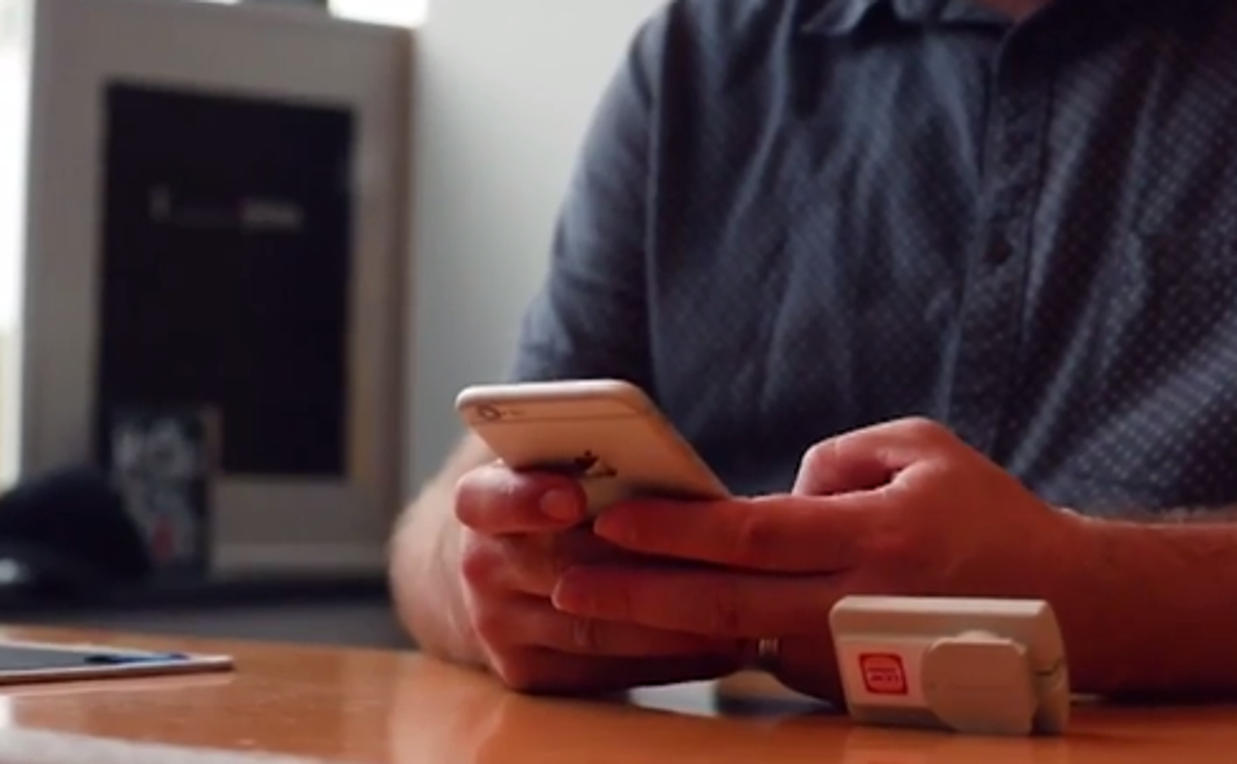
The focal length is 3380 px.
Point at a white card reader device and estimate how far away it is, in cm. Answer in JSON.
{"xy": [952, 664], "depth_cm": 110.6}
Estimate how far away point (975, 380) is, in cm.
159.9
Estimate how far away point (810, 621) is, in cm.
120.8
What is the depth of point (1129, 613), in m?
1.271
